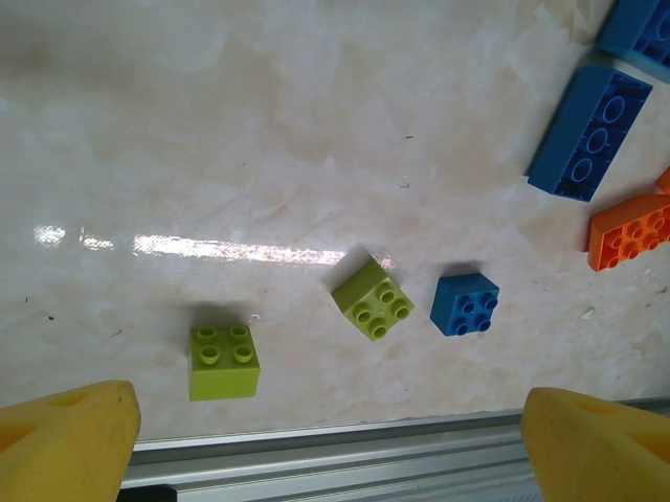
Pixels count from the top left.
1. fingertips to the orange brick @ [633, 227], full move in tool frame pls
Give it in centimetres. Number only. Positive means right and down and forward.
[19.1, 2.5, 17.1]
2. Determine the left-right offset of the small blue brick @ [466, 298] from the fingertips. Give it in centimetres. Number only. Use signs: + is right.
7.9
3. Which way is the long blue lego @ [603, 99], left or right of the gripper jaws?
right
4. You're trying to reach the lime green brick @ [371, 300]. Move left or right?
right
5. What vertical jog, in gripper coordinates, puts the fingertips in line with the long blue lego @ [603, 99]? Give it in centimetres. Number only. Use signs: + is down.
-5.2
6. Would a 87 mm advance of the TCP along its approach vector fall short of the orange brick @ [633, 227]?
Yep
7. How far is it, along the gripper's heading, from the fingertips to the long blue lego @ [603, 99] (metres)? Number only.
0.150
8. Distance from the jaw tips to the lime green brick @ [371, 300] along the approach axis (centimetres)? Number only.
11.6
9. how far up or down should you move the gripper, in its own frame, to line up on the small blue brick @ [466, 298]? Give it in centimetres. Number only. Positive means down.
5.7
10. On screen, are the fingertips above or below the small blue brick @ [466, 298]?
Below
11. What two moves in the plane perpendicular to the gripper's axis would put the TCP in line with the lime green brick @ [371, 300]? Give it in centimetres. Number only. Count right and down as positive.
[2.1, 4.5]
